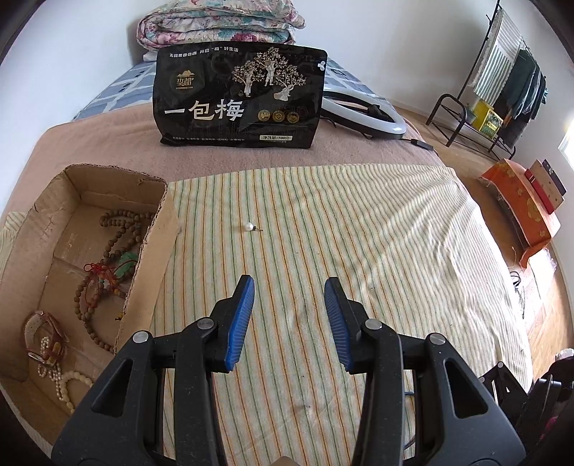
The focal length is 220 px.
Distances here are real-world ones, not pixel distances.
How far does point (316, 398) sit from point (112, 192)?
275 millimetres

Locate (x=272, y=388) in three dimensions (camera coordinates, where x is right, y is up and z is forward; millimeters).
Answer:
(-12, -128, 140)

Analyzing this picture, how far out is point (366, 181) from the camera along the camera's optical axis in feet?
0.985

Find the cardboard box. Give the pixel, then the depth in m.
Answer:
(144, 272), 0.126 m

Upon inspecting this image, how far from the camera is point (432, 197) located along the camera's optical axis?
31.3cm

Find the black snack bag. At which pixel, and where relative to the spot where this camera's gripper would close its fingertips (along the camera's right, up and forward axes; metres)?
[240,97], offset (-0.063, 0.209, 0.129)

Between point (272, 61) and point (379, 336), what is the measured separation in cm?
30.5

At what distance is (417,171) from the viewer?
353 millimetres

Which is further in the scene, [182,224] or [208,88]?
[208,88]

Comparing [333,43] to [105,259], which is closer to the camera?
[105,259]

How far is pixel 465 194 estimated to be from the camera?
35.3 cm

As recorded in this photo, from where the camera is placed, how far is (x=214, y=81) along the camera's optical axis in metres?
0.237

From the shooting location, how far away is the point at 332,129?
38.0 cm

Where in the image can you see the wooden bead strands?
(108, 258)

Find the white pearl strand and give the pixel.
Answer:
(64, 394)

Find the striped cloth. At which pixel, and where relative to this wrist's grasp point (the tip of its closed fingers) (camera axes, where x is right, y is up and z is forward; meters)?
[359, 251], offset (0.077, 0.008, 0.098)

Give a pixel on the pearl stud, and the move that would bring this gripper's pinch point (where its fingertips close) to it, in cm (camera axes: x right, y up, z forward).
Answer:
[248, 227], offset (-3.9, 3.4, 9.1)

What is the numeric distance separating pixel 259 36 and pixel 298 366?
3.668 feet

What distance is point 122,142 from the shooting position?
0.276m

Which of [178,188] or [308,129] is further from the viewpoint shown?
[308,129]

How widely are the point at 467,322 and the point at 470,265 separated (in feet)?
0.324

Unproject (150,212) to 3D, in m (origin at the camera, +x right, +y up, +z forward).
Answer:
(-0.138, 0.014, 0.192)

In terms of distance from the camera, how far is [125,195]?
181 mm
